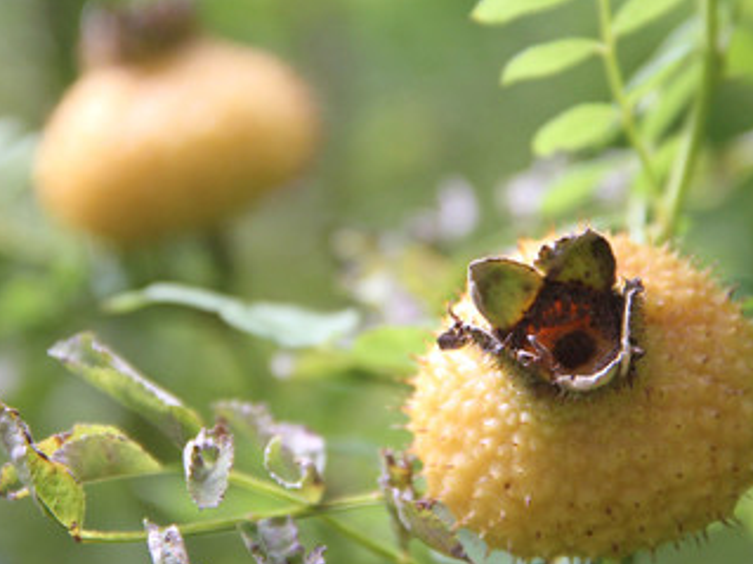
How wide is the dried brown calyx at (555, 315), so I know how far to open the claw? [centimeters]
1.8 cm

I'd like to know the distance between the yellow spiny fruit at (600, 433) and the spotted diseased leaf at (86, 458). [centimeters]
4.9 cm

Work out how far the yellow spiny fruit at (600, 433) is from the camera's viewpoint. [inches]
7.0 in

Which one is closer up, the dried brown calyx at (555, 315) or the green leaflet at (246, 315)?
the dried brown calyx

